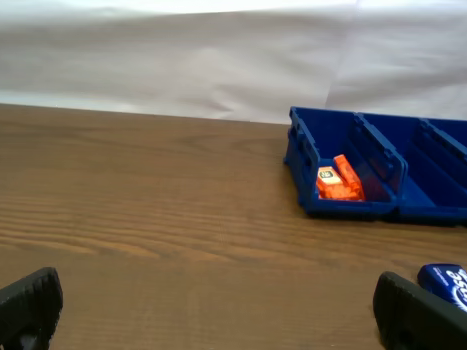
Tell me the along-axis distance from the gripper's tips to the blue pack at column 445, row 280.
159 mm
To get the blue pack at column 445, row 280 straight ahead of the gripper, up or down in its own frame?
down
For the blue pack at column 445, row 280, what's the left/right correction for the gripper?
right 203 mm
